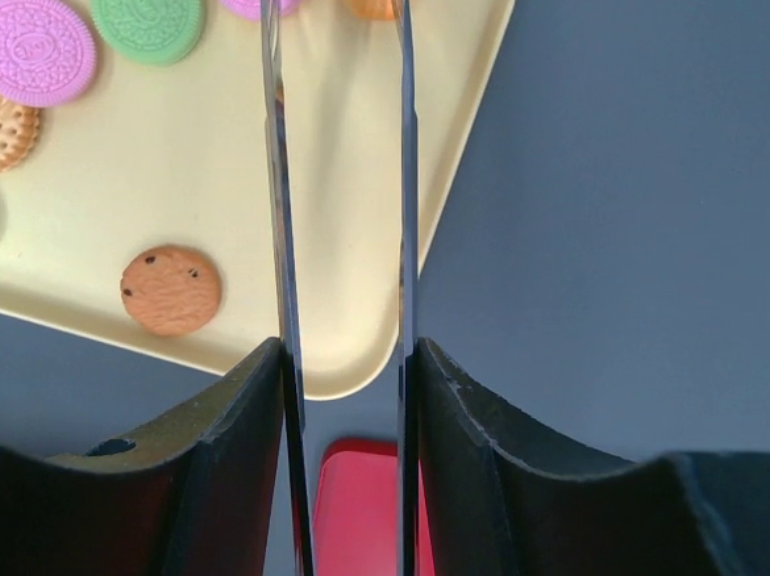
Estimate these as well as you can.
1. In a horizontally flipped print of this photo, which half, left or right, should you tell a friend to check for the orange cookie at (170, 283)?
Right
2. The orange cookie at (170, 283) would end up on which side, left or right, if the picture were turned through 360°?
Left
3. Which direction, right or left, do you sweep the green cookie at (146, 9) to get it farther from the gripper, as the camera sees it?
Left
